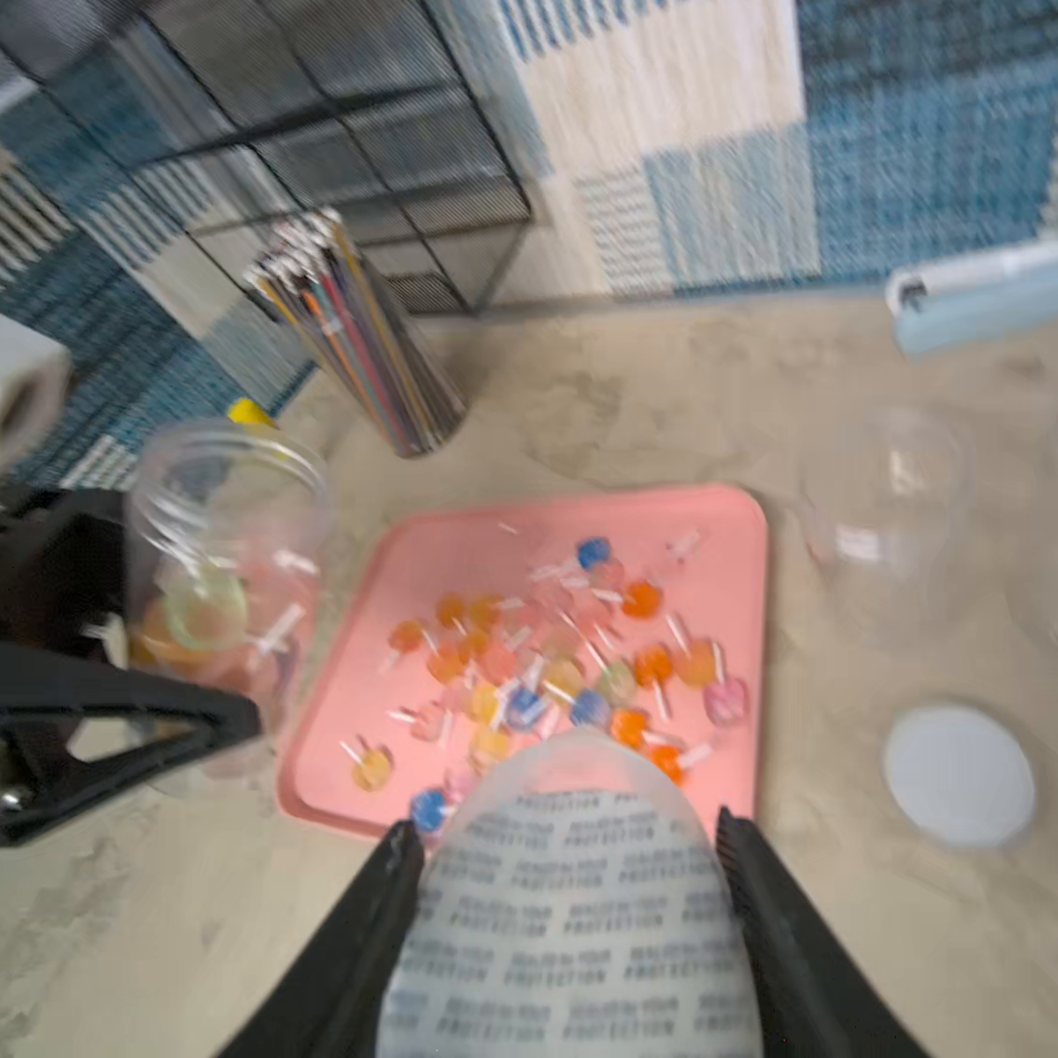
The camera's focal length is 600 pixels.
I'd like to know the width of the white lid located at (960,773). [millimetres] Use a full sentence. The real-world width of the white lid located at (960,773) is close to 54 millimeters.
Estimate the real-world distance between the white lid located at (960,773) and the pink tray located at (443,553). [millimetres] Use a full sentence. The actual distance between the white lid located at (960,773) and the pink tray located at (443,553) is close to 347 millimeters.
